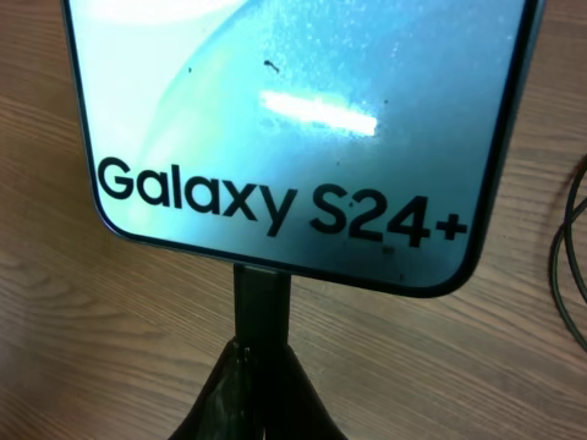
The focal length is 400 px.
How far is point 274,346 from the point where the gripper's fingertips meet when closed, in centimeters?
1.4

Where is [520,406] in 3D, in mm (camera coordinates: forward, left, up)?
(307, -170, -140)

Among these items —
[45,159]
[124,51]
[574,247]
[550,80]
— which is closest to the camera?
[124,51]

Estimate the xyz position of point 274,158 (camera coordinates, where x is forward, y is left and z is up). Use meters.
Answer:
(0.061, 0.003, 0.009)

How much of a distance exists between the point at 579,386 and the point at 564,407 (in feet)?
0.061

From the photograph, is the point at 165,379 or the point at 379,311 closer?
the point at 379,311

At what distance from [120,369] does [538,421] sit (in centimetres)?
35.2

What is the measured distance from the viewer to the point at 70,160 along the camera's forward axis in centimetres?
41.1

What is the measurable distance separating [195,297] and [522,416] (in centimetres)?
28.0

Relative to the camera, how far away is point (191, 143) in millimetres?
63

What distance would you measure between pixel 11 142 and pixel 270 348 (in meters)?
0.484

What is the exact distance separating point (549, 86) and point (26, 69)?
1.767 ft

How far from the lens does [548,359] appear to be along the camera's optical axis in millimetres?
309

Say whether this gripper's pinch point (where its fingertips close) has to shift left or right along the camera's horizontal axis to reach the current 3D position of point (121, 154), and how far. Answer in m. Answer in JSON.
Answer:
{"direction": "left", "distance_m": 0.023}

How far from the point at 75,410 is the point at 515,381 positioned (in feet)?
1.275

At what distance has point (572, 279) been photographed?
314 mm

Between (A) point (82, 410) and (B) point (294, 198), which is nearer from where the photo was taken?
(B) point (294, 198)

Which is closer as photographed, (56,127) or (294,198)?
(294,198)

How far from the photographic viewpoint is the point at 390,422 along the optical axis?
0.321 metres

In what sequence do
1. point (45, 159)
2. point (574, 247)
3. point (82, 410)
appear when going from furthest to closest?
point (45, 159)
point (82, 410)
point (574, 247)

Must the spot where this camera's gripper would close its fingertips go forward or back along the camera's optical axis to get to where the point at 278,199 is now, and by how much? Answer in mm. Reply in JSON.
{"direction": "back", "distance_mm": 32}

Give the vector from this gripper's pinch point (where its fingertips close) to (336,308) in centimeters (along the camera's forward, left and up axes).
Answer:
(24.6, -4.2, -4.1)

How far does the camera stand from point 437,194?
0.191 feet

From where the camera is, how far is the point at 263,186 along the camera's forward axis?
0.063m

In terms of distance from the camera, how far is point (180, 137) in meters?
0.062

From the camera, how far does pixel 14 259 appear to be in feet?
1.332

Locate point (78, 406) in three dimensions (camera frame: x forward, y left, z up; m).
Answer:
(0.369, 0.208, -0.181)
